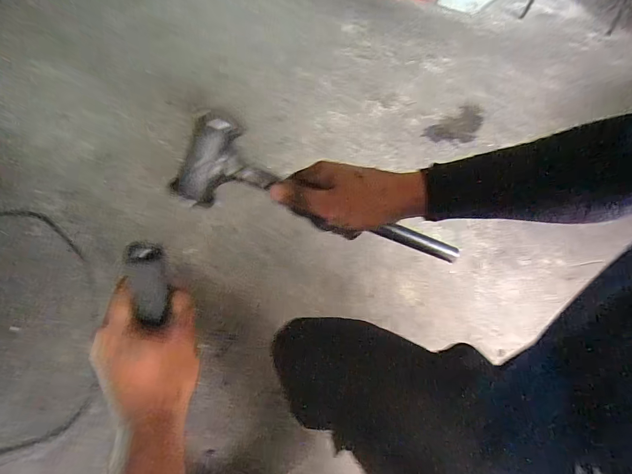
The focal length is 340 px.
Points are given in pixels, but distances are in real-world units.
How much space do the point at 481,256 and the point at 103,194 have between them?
4.530 ft

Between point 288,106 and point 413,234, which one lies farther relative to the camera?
point 288,106

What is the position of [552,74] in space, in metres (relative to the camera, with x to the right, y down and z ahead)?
(1.258, -0.867, 1.817)

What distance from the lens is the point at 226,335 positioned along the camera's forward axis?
2.853 ft

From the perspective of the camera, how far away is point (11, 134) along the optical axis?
118.5 cm

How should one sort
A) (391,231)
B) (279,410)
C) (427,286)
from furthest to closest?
(427,286) > (279,410) > (391,231)

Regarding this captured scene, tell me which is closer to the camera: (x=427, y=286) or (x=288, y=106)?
(x=427, y=286)

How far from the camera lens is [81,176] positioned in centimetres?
132.5

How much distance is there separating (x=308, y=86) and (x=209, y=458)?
1.464m

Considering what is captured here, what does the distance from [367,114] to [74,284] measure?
1269 mm

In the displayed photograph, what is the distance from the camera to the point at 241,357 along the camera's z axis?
85.2 cm

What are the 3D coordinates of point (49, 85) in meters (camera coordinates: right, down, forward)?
(-1.017, -0.580, 1.304)

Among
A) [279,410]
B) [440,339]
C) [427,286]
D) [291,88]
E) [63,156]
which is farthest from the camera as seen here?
[291,88]

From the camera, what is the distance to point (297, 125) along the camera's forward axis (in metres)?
1.418

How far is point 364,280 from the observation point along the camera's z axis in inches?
39.02

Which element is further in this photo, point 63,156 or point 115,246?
point 63,156

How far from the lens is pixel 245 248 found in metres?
1.057

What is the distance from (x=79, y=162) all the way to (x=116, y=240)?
504mm

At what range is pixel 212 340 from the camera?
85.9cm

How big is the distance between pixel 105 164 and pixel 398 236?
1.390 meters

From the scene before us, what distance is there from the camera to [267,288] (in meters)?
0.951

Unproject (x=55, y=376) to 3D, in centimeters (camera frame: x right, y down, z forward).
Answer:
(-64.4, 34.5, 84.5)

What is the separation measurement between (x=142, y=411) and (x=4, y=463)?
2.469 ft
